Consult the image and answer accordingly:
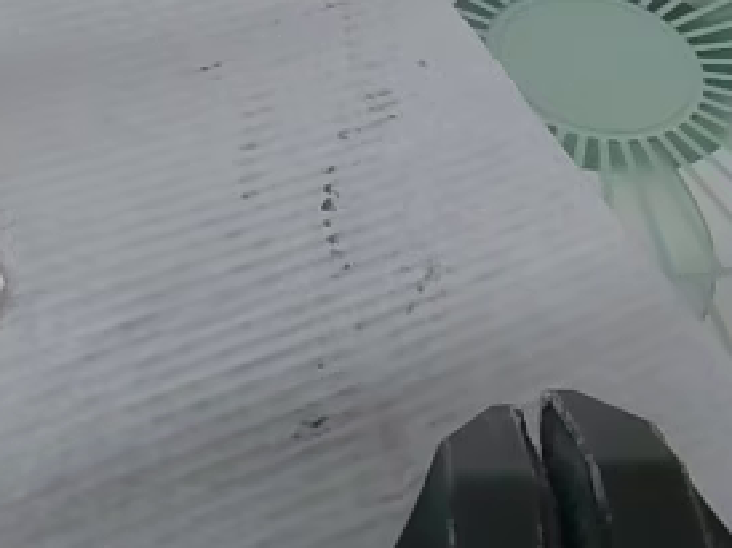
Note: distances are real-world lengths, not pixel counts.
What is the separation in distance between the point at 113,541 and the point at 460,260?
0.047m

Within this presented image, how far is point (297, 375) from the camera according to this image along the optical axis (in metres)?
0.105

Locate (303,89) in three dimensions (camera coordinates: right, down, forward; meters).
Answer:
(-0.007, -0.023, 0.130)

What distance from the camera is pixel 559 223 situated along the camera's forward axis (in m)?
0.120

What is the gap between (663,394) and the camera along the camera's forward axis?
0.106 metres

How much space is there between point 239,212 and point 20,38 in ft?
0.126

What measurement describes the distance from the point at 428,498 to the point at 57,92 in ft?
0.237

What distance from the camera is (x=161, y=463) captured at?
0.321 feet

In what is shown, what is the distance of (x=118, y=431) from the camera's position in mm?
100

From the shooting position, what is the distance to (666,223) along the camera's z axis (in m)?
0.121

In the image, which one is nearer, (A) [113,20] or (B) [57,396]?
(B) [57,396]

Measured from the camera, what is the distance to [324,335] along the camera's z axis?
0.355 ft

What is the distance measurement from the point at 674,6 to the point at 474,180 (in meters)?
0.048

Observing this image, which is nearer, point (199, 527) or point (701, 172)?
point (199, 527)

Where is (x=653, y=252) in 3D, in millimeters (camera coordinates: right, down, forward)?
(33, -3, 118)

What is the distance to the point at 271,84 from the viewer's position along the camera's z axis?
131 millimetres

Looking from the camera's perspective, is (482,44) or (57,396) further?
(482,44)

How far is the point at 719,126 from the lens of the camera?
0.434 feet

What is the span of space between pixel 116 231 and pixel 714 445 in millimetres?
67

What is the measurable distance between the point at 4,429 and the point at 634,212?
0.238 feet

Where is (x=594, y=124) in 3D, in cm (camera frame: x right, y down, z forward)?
(2.9, -1.9, 13.1)
